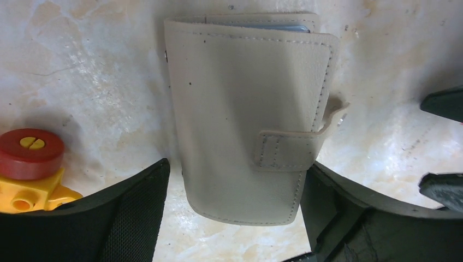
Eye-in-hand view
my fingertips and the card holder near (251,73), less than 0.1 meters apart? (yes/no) Yes
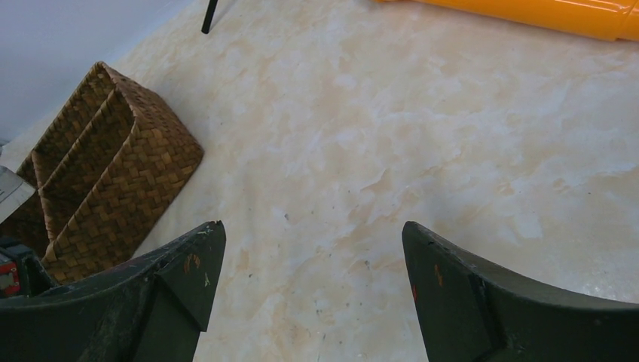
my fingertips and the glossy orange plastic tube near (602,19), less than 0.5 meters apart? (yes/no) Yes
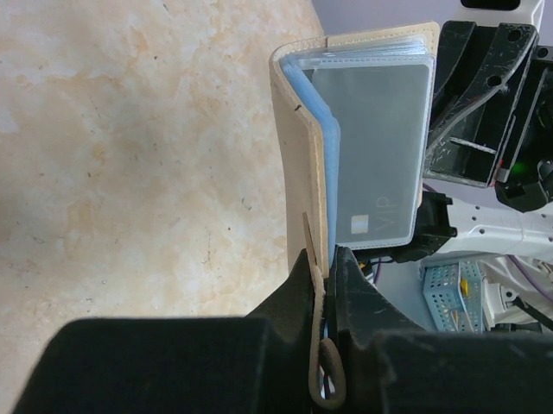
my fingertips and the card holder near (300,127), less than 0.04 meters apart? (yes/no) No
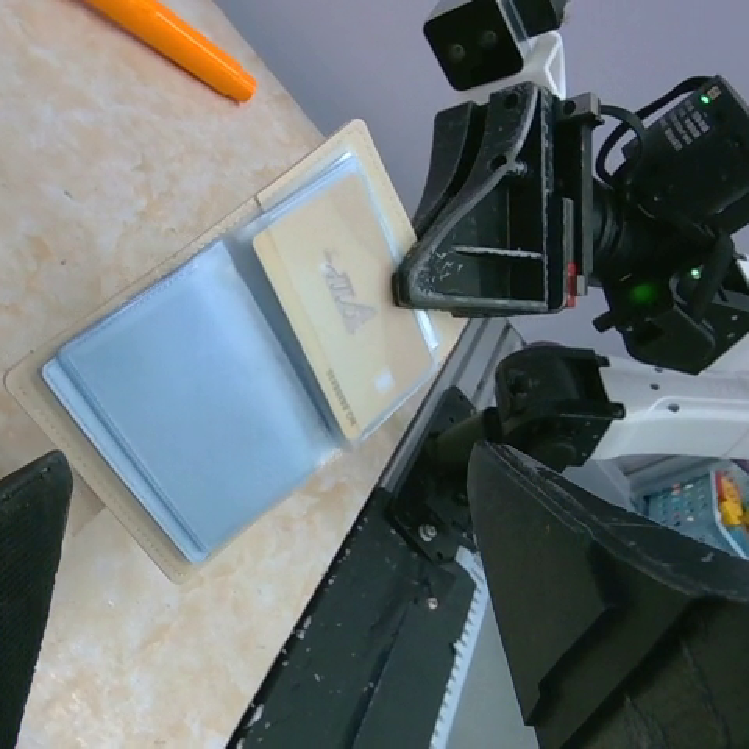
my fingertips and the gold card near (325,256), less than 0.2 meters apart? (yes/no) Yes
